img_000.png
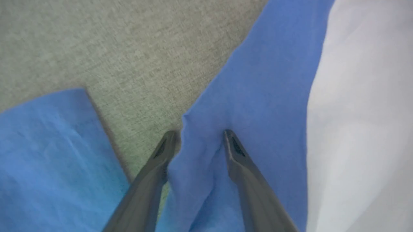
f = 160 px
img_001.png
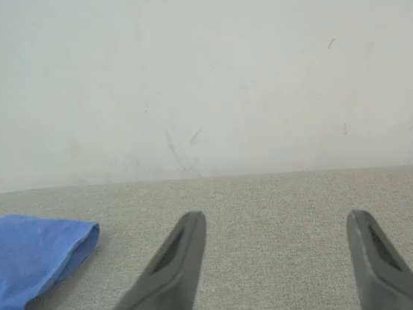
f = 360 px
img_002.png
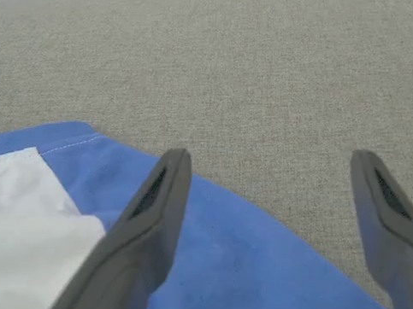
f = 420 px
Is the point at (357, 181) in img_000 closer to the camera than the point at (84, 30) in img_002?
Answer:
yes
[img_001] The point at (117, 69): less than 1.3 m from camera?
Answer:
yes
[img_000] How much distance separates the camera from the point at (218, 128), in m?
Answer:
0.107 m
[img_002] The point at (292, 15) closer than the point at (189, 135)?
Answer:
no
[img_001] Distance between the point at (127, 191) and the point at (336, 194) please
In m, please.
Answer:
0.246 m
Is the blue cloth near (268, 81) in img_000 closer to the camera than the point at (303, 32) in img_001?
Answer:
yes
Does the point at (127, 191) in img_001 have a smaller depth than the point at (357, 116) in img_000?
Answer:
no
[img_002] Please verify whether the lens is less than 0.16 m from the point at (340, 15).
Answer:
no
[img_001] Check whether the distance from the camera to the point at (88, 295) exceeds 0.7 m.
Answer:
no
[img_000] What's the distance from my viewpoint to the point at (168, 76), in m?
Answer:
0.098 m
